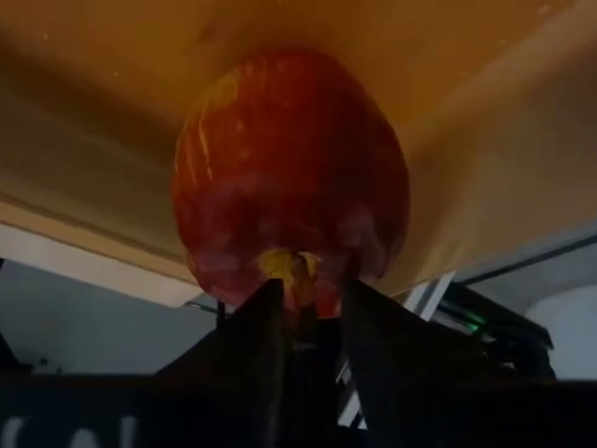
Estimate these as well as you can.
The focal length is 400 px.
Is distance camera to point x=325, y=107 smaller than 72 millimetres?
No

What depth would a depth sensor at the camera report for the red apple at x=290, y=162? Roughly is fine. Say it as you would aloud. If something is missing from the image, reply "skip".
One hundred thirteen millimetres

